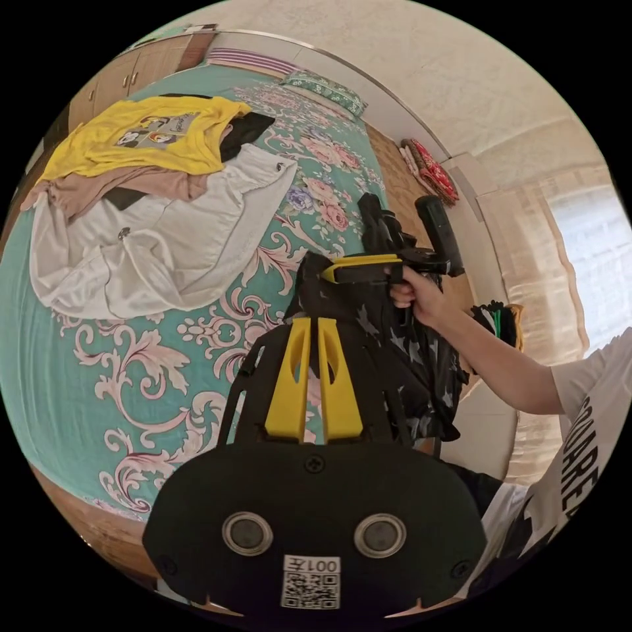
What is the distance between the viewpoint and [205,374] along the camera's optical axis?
20.6 cm

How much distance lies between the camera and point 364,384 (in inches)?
3.12

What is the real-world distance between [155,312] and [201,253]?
0.345 ft

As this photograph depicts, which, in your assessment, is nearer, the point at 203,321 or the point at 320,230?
the point at 203,321

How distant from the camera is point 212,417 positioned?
196mm

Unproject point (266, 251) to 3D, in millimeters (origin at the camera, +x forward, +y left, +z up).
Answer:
(288, 86, 115)

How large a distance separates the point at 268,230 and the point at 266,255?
0.054 meters

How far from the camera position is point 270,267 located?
0.938 feet

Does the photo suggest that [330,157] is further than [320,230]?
Yes

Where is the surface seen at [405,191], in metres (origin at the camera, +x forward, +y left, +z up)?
(0.816, -0.488, 0.716)

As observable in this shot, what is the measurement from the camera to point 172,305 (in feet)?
0.555

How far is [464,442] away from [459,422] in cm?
23.9

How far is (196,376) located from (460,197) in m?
2.125

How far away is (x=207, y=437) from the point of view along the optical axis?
0.185 m

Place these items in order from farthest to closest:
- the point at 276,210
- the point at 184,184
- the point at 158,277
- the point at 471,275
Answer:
1. the point at 471,275
2. the point at 276,210
3. the point at 184,184
4. the point at 158,277

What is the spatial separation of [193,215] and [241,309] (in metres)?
0.175

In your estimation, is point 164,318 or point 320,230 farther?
point 320,230

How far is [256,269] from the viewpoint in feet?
0.894

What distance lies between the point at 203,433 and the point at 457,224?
1.993 m

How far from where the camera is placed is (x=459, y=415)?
4.342 feet

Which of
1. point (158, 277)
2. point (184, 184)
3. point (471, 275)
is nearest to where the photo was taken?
point (158, 277)

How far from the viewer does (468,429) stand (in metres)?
1.227

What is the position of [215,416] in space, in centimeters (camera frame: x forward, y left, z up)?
(19.9, 13.2, -12.2)
